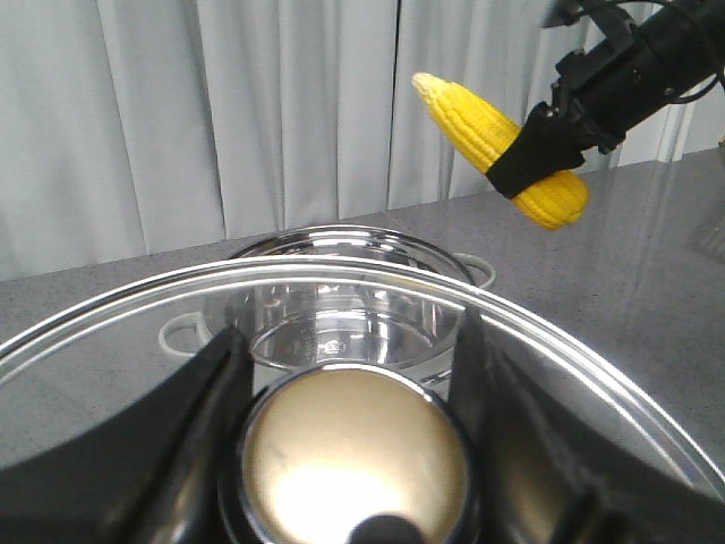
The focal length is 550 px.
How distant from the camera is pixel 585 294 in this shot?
0.724 metres

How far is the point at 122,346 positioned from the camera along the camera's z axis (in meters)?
0.603

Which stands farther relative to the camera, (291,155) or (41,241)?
(291,155)

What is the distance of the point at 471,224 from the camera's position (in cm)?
91.5

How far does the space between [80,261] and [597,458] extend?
0.817 meters

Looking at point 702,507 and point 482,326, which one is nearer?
point 702,507

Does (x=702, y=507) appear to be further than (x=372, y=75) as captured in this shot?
No

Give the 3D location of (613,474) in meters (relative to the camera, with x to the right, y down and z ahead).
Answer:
(0.032, 0.029, 0.071)

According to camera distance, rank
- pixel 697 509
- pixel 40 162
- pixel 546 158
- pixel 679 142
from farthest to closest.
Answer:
pixel 679 142, pixel 40 162, pixel 546 158, pixel 697 509

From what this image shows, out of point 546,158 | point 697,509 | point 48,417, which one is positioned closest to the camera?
point 697,509

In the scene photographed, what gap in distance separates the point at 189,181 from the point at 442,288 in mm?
661

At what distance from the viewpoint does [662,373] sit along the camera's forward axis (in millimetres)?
584

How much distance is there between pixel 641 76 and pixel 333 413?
355mm

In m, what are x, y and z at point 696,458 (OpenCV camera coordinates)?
(0.086, 0.055, 0.145)

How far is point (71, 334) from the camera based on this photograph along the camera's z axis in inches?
6.43

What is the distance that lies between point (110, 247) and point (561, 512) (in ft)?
2.641

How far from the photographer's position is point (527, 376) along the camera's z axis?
0.322ft

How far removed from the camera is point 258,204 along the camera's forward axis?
84.9 centimetres

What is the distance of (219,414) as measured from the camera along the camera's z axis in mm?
94

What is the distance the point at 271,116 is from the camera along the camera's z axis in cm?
80.4

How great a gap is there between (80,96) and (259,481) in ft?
2.331

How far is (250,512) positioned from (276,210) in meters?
0.801

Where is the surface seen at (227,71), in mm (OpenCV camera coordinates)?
(-180, -231, 738)
